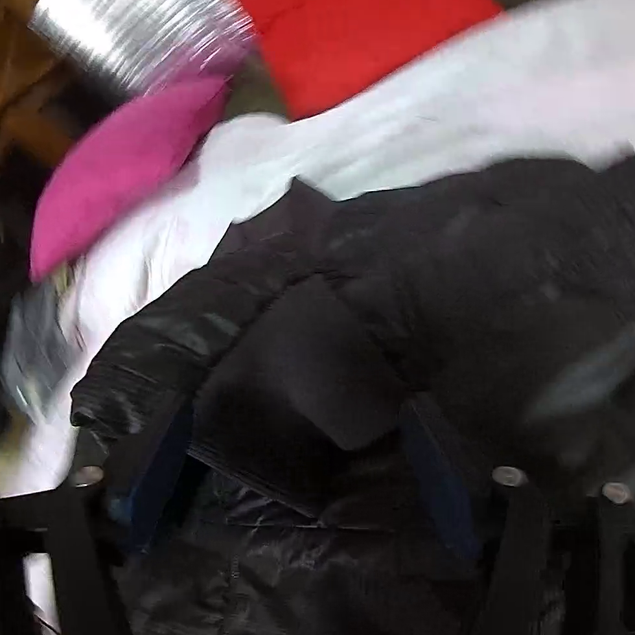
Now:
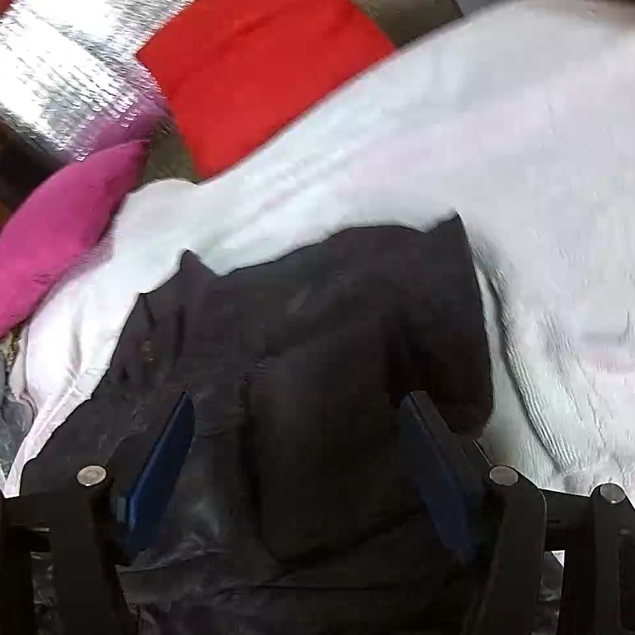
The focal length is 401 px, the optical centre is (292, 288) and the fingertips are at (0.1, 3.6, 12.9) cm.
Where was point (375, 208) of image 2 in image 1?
[532, 143]
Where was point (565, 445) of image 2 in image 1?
out of view
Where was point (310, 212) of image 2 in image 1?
[449, 145]
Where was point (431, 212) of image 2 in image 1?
[597, 151]
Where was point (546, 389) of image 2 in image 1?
out of view
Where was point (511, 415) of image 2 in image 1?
out of view
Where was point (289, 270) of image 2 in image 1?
[437, 197]
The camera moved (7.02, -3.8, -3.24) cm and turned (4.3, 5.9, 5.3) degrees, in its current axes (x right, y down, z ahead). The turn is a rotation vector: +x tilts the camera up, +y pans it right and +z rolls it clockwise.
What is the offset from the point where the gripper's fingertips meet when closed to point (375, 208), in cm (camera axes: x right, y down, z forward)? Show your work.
Same point in image 1: (532, 143)
Lens distortion: too large to triangulate
Depth by eye ≈ 28.6 cm
Right of the camera ≈ 6.1 cm
Down from the camera ≈ -5.9 cm
From the fingertips = (right, down, depth) - fingertips = (6.1, -5.9, 28.6) - (0.1, 3.6, 12.9) = (6.0, -9.5, 15.7) cm
Between the fingers? no
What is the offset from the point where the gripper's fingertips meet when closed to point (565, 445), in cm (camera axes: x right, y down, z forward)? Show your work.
Same point in image 1: out of view, so can't triangulate
Depth by eye ≈ 13.0 cm
Right of the camera ≈ 11.5 cm
Down from the camera ≈ 6.6 cm
From the fingertips = (right, down, depth) - fingertips = (11.5, 6.6, 13.0) - (0.1, 3.6, 12.9) = (11.4, 3.0, 0.1) cm
Between the fingers? no
